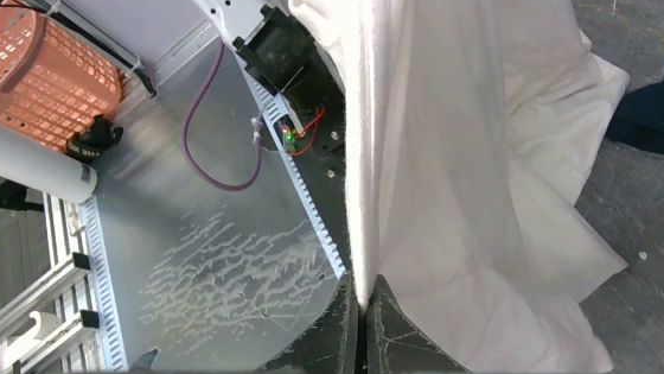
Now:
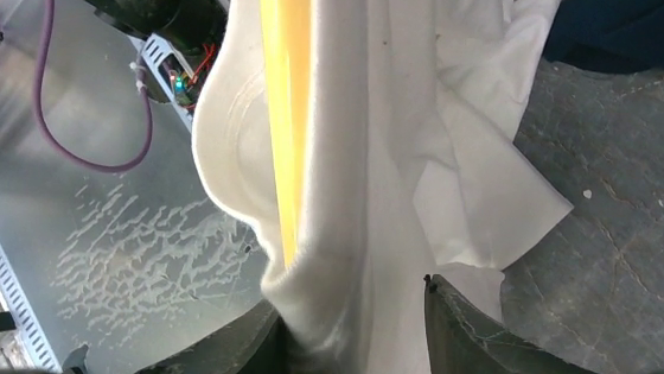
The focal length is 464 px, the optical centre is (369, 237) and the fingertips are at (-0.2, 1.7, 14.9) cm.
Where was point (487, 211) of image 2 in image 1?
[543, 261]
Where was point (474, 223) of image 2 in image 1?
[530, 269]
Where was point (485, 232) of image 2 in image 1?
[541, 278]
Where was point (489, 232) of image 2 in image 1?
[544, 279]
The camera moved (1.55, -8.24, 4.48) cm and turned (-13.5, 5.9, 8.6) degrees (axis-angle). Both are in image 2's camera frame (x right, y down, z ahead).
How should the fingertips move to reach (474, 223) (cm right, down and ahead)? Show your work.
In image 1: (530, 269)
Lens distortion: small
Without the rotation = (530, 269) rotated by (13.5, -5.9, -8.6) degrees = (475, 139)
Parallax in y = 139 - 223 = -84 px
Pixels from centre = 139 - 237 = -98 px
Depth = (focal length * move down - pixels from centre * move ahead) / parallax = (464 * (-8.24) - (-98) * 4.48) / (-84) = (-3823.36 - (-439.04)) / (-84) = -3384.32 / (-84) = 40.3 cm
Right of the camera = (x - centre x) * depth / focal length = (474 - 369) * 40.3 / 464 = 9.1 cm
Down from the camera = (y - centre y) * depth / focal length = (223 - 237) * 40.3 / 464 = -1.2 cm
From the fingertips = (right, down, depth) - fingertips = (9.1, -1.2, 40.3) - (-0.2, 1.7, 14.9) = (9.3, -2.9, 25.4) cm
Is that point where the fingertips would close? no
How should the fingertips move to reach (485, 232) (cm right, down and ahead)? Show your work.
In image 1: (541, 278)
Lens distortion: small
Without the rotation = (541, 278) rotated by (13.5, -5.9, -8.6) degrees = (486, 147)
Parallax in y = 147 - 232 = -85 px
Pixels from centre = 147 - 237 = -90 px
Depth = (focal length * move down - pixels from centre * move ahead) / parallax = (464 * (-8.24) - (-90) * 4.48) / (-85) = (-3823.36 - (-403.2)) / (-85) = -3420.16 / (-85) = 40.2 cm
Right of the camera = (x - centre x) * depth / focal length = (485 - 369) * 40.2 / 464 = 10.1 cm
Down from the camera = (y - centre y) * depth / focal length = (232 - 237) * 40.2 / 464 = -0.4 cm
From the fingertips = (right, down, depth) - fingertips = (10.1, -0.4, 40.2) - (-0.2, 1.7, 14.9) = (10.3, -2.1, 25.3) cm
Is that point where the fingertips would close? no
